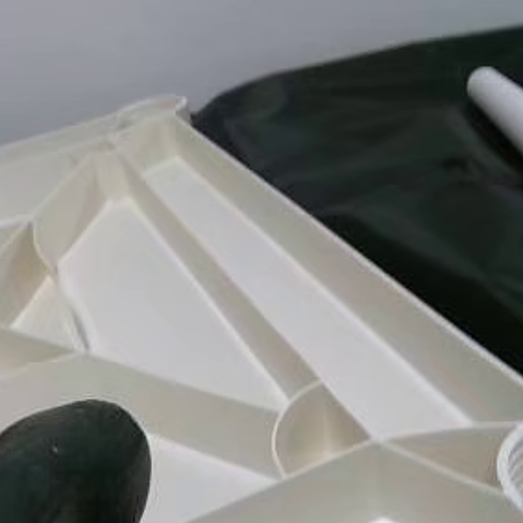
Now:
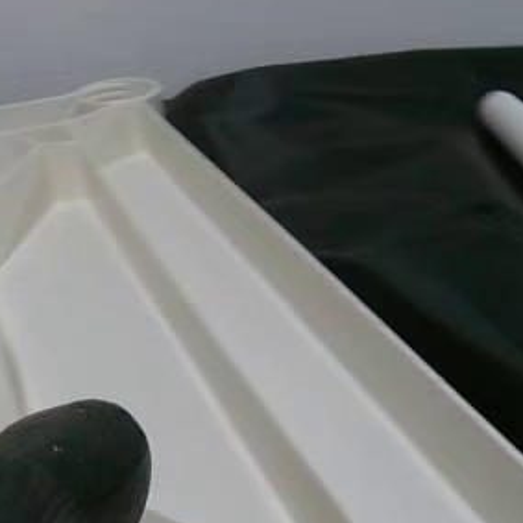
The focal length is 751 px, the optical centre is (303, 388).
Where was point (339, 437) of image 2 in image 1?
[324, 338]
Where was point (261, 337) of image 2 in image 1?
[268, 278]
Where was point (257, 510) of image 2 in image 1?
[262, 392]
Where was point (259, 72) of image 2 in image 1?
[273, 78]
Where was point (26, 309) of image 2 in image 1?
[87, 280]
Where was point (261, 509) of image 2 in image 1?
[265, 391]
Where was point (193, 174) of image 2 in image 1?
[214, 165]
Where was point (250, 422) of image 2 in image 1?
[258, 336]
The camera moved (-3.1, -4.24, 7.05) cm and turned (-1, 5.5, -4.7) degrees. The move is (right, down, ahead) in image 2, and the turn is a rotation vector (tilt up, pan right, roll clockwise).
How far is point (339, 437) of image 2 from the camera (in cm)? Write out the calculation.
In image 1: (324, 338)
Lens distortion: small
With the camera's turn undone = (324, 338) rotated by (1, -5.5, 4.7) degrees = (256, 324)
Parallax in y = 324 − 437 = -113 px
Pixels from centre = 324 − 388 = -64 px
Depth = (focal length × move down − pixels from centre × move ahead) ÷ parallax = (751 × (-4.24) − (-64) × 7.05) ÷ (-113) = (-3184.24 − (-451.2)) ÷ (-113) = -2733.04 ÷ (-113) = 24.2 cm
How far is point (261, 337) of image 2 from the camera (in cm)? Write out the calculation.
In image 1: (268, 278)
Lens distortion: small
With the camera's turn undone = (268, 278) rotated by (1, -5.5, 4.7) degrees = (205, 258)
Parallax in y = 258 − 337 = -79 px
Pixels from centre = 258 − 388 = -130 px
Depth = (focal length × move down − pixels from centre × move ahead) ÷ parallax = (751 × (-4.24) − (-130) × 7.05) ÷ (-79) = (-3184.24 − (-916.5)) ÷ (-79) = -2267.74 ÷ (-79) = 28.7 cm
